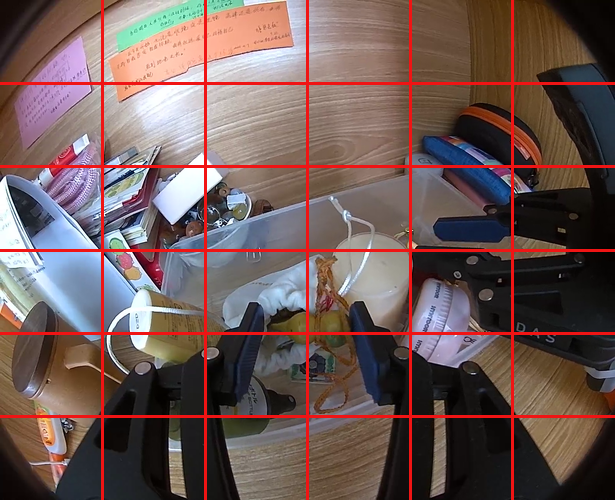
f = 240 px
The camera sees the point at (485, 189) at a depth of 233 millimeters.
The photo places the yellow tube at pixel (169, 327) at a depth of 100 millimeters.
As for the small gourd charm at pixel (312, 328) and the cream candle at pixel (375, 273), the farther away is the cream candle.
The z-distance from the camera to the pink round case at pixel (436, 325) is 115 millimeters.
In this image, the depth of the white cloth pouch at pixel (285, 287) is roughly 132 millimeters.
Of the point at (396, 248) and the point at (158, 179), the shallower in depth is the point at (396, 248).
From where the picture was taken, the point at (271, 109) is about 240 millimeters away.
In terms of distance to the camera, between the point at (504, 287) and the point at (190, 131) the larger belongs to the point at (190, 131).
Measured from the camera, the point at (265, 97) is 229 millimeters away.
